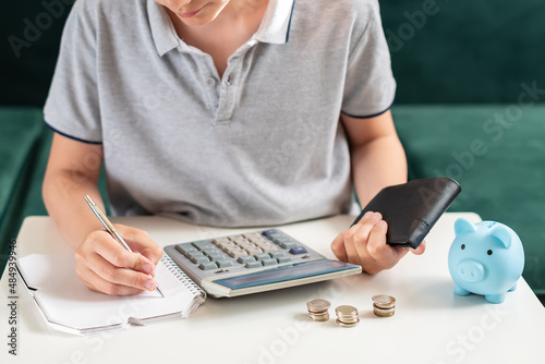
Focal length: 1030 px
**Question:** the camera and the calculator less than 180 centimetres apart? Answer yes or no.
**Answer:** Yes.

**Question:** What's the range from the camera to the spiral notebook at column 98, row 306? No need to be exact.
**Answer:** Around 95 centimetres.

**Question:** What's the camera depth reading for the black wallet? No need to be exact.
**Answer:** Around 99 centimetres.

**Question:** Is the camera more than 46 centimetres away from the pen? Answer yes or no.
**Answer:** Yes.

**Question:** How far is point column 394, row 155 to the calculator at column 254, row 264? No need to be exact.
**Answer:** Around 33 centimetres.

**Question:** Depth estimate for the calculator display, please. No need to be exact.
**Answer:** Around 97 centimetres.

**Question:** Who's closer to the camera, point column 394, row 155 or the blue piggy bank?
**Answer:** The blue piggy bank.

**Question:** From where this photo was taken, how far away is point column 271, row 290? No need to be exact.
**Answer:** Around 98 centimetres.

